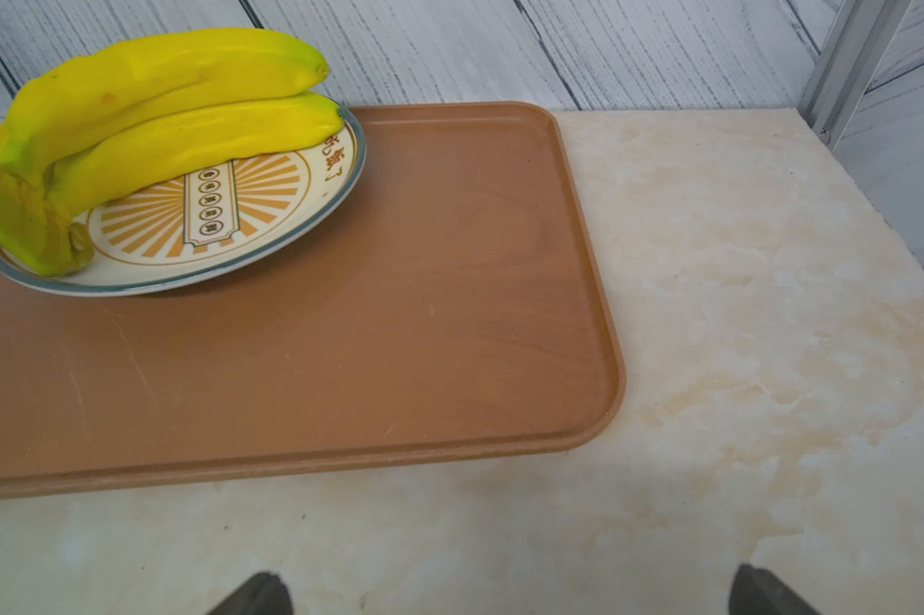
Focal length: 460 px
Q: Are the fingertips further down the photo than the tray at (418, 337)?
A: Yes.
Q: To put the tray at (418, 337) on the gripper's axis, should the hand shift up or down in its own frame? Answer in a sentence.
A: The gripper should go down.
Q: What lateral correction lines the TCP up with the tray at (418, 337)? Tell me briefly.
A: Probably 47 millimetres left.
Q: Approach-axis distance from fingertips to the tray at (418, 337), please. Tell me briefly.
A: 133 millimetres along the approach axis.
